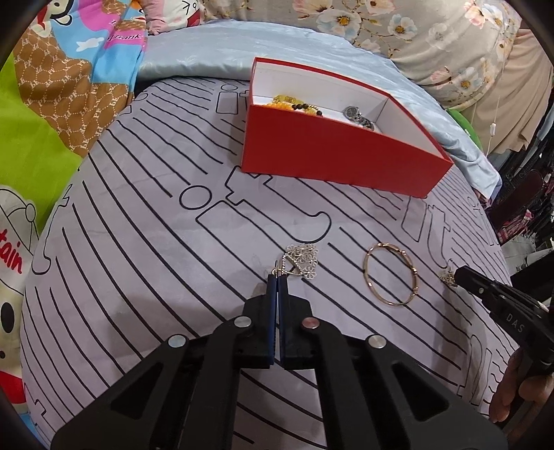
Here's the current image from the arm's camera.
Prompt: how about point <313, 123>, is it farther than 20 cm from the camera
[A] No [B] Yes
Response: A

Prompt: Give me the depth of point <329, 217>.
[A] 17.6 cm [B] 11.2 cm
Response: A

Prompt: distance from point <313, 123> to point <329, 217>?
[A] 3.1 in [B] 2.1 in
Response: A

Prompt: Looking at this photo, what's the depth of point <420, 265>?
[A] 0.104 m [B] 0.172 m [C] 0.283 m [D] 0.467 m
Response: B

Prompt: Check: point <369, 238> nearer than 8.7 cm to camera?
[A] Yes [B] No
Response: B

